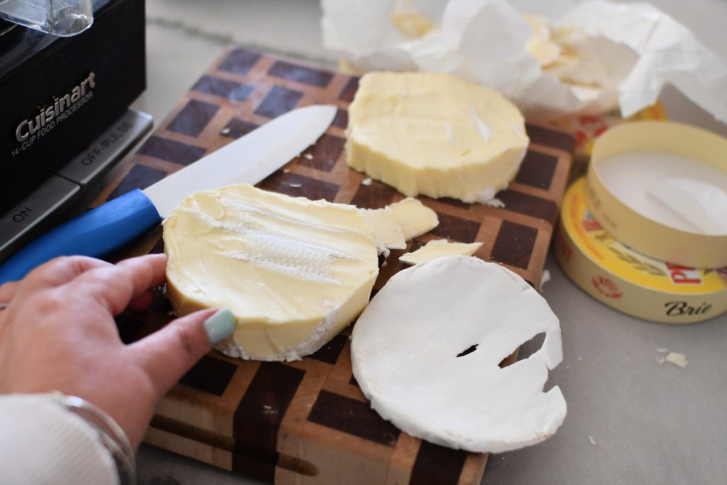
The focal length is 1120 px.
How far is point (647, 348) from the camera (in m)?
0.694
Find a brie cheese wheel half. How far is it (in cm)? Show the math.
Position in the image: (270, 268)
Edges: (165, 243), (370, 291)
Size in the image = √((370 - 165)² + (291 - 243)²) = 211 px
Real size ≈ 11.3 cm
Distance = focal length × real size / size in the image = 1120 × 11.3 / 211 = 60.0 cm
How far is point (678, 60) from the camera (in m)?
0.777
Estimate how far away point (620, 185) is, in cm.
74.0
